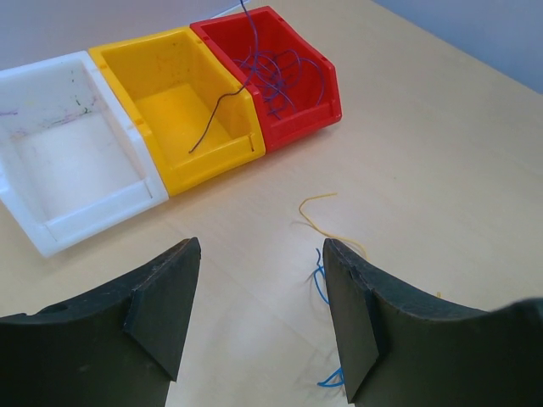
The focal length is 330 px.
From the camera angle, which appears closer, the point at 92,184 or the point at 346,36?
the point at 92,184

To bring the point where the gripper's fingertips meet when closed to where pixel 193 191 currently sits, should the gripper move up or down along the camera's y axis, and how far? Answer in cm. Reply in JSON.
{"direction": "up", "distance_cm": 3.5}

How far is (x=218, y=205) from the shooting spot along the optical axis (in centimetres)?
37.0

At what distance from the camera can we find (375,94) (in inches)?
19.92

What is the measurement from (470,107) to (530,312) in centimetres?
59.7

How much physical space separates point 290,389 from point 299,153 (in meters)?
0.27

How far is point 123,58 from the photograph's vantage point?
1.226ft

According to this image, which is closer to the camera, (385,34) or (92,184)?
(92,184)

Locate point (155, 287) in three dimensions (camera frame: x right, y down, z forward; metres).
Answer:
(-0.033, 0.022, 0.092)

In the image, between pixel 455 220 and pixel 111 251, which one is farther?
pixel 455 220

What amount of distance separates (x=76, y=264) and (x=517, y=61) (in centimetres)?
74.3

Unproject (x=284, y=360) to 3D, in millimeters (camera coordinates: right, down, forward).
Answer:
(10, 139, 301)

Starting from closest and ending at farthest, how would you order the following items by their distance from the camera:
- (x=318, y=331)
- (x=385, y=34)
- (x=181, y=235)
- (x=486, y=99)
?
(x=318, y=331) → (x=181, y=235) → (x=486, y=99) → (x=385, y=34)

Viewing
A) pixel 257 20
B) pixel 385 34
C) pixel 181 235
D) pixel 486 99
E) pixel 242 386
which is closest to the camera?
pixel 242 386

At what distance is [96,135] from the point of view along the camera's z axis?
0.39 meters

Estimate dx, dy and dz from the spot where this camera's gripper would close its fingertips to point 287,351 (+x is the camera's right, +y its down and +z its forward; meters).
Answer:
(0.018, 0.116, 0.156)

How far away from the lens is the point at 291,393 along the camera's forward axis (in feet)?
0.94

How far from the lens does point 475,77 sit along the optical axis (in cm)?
57.0

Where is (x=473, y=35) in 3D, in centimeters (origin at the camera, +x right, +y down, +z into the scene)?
(36.3, -31.4, 59.6)

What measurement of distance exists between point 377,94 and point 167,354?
1.635 ft

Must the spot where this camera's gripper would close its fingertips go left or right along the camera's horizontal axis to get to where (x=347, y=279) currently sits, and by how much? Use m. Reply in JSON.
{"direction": "right", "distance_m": 0.028}

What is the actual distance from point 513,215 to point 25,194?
548 millimetres

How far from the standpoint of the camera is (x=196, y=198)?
1.215ft

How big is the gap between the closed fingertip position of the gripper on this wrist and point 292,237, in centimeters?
21.7

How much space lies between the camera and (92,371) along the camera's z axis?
0.203 feet

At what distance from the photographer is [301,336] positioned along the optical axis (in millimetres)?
314

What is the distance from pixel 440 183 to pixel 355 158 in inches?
4.63
